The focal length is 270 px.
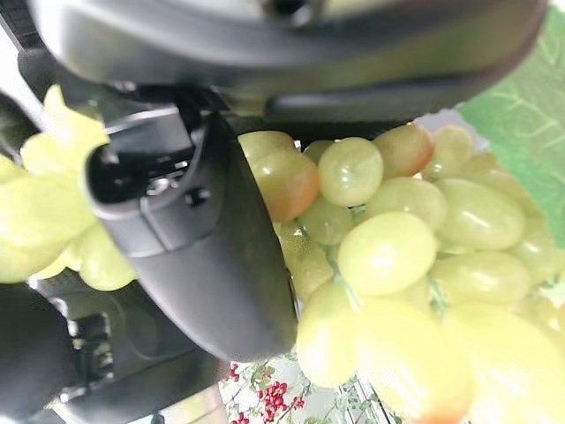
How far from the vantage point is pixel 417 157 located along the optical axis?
0.301 ft

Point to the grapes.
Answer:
(397,256)

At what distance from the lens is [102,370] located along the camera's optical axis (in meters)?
0.109

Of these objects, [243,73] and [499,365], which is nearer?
[243,73]

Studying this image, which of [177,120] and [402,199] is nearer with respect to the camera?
[177,120]

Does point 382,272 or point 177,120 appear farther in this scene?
point 382,272

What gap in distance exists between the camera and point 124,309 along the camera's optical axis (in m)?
0.116

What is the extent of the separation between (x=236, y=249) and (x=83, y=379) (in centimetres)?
10.1

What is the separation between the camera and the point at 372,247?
0.079m

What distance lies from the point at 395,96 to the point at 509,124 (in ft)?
0.143

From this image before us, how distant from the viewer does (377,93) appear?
0.052 m

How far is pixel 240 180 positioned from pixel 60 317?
0.274 ft

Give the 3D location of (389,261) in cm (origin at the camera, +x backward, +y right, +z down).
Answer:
(-7.7, 3.1, 1.2)

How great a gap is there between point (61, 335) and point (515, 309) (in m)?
0.149

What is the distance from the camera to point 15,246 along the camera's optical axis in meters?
0.082

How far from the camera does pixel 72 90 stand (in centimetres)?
6.1

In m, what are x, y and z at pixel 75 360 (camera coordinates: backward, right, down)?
(-0.099, -0.077, 0.053)

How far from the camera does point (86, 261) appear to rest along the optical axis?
0.340 feet
